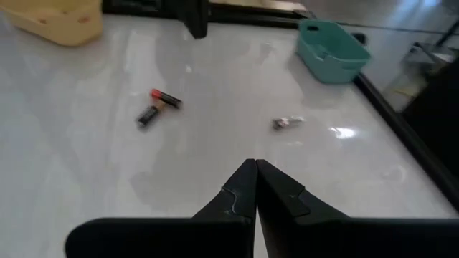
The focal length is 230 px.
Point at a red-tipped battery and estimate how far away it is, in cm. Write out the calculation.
Pixel: (158, 95)
Edge pixels: (151, 91), (181, 105)
Apparent span = sqrt((181 - 151)^2 + (105 - 91)^2) = 33 px
True span: about 4.8 cm
Depth = focal length * true span / apparent span = 230 * 4.8 / 33 = 33.5 cm
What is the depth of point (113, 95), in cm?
34.5
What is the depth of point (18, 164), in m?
0.256
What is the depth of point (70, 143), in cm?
28.2
